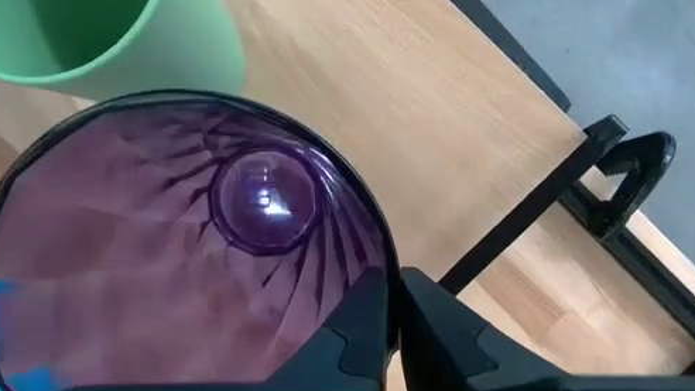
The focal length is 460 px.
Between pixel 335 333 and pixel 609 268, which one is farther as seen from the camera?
pixel 609 268

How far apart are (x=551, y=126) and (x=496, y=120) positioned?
30 mm

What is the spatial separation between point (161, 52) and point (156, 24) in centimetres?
1.6

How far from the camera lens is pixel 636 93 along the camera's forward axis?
1160 mm

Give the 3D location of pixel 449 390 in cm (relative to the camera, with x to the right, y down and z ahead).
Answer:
(1.5, 2.8, 6.4)

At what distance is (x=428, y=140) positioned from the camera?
0.831 feet

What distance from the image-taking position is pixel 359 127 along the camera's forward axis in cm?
25.8

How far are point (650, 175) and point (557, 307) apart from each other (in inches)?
5.15

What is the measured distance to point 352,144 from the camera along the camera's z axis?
0.258 m

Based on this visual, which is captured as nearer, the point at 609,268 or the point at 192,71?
the point at 192,71

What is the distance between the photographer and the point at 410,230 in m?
0.252

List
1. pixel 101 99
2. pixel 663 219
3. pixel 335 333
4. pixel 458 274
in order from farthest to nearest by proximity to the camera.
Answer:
1. pixel 663 219
2. pixel 458 274
3. pixel 101 99
4. pixel 335 333

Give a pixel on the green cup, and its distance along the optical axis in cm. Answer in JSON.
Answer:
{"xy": [61, 11], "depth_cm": 20.2}

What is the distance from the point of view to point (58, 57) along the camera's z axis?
0.198 meters

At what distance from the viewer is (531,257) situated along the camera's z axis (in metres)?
0.392

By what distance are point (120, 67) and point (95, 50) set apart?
0.308 ft

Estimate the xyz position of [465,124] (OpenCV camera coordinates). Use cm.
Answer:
(6.5, -3.9, 25.1)

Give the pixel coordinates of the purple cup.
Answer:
[174,250]

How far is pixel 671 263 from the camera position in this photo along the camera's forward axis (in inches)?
14.30
